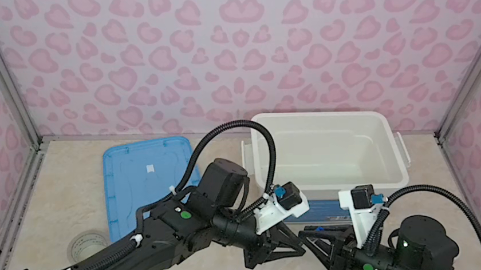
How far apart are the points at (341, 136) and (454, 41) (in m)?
0.35
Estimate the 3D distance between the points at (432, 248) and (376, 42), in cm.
64.8
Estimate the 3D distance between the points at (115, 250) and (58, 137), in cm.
83.1
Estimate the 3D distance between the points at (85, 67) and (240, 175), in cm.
63.9
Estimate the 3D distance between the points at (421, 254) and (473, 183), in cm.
71.6
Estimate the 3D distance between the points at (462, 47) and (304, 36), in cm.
39.4
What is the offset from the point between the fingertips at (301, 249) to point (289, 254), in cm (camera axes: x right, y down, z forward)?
-2.3, 0.7, -1.2
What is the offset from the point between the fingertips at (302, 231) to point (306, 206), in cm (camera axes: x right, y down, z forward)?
-0.6, -4.8, -6.4
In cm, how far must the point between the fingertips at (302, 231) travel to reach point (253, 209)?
13.0
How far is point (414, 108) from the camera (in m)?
1.20
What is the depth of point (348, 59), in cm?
107.8
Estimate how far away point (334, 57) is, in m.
1.07
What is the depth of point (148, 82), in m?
1.12
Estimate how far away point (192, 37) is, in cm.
103.3
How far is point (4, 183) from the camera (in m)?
1.12
